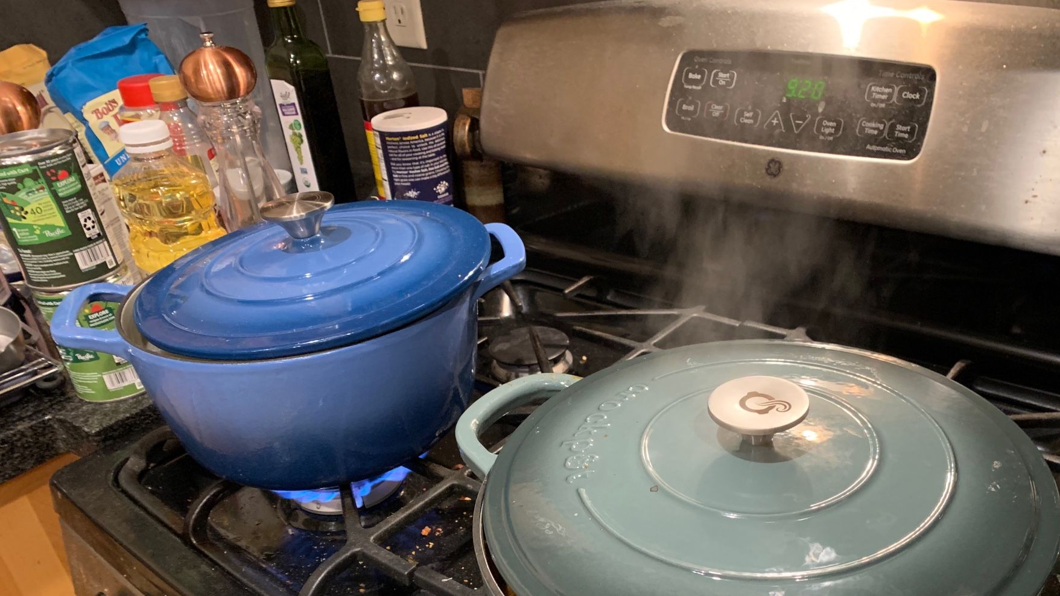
[INFO] depth gap the morton salt container at [414, 154] vs point [1022, 133]: 28.7 cm
[INFO] additional distance point [602, 271] beyond the food can at [93, 362]: 18.4 cm
[INFO] farther target (the yellow cooking oil bottle at [161, 197], the blue dutch oven at [307, 337]): the yellow cooking oil bottle
[INFO] estimated 3D distance, the blue dutch oven at [307, 337] to the morton salt container at [414, 154]: 45.3 cm
